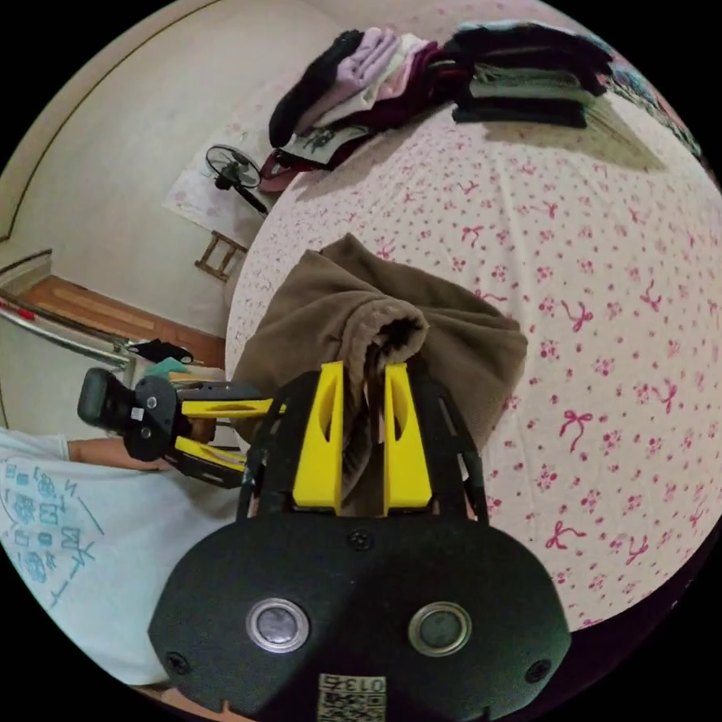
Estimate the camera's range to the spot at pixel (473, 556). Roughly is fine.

About 4 cm.

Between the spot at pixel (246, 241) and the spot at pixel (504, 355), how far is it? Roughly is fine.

That's roughly 197 cm.

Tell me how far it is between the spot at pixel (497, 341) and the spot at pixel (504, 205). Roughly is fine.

Approximately 18 cm.

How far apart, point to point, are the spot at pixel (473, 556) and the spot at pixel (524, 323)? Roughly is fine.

19 cm or so.

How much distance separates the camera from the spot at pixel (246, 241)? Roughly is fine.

Depth: 154 cm.

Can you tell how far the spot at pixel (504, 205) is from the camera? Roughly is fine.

20 cm, roughly.

